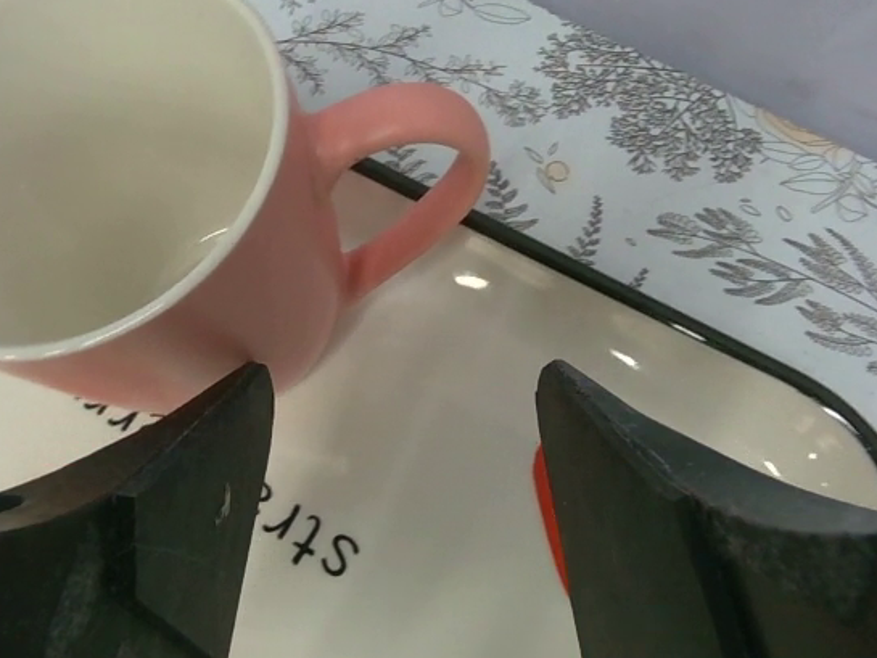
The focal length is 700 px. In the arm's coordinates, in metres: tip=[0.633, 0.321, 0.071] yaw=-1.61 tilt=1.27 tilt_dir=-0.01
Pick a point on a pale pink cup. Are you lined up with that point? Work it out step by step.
Pale pink cup: pixel (95, 163)
Spot straight below the gripper: (423, 427)
Offset right in the picture: about -0.071 m
Offset up in the picture: about 0.050 m
Picture right, in the arm's axes = (cos(yaw), sin(yaw)) = (cos(-1.61), sin(-1.61)) = (-0.039, -0.999)
Picture up, in the arm's axes = (-sin(yaw), cos(yaw)) = (0.999, -0.039)
Move = offset right * picture right + offset up * picture up = -0.071 * (-0.039, -0.999) + 0.050 * (0.999, -0.039) = (0.053, 0.069) m
Target = tip + move = (0.633, 0.321) + (0.053, 0.069) = (0.686, 0.390) m
Distance to move = sqrt(0.053^2 + 0.069^2) = 0.087 m
Lined up (within 0.02 m)? 0.087 >= 0.02, so no
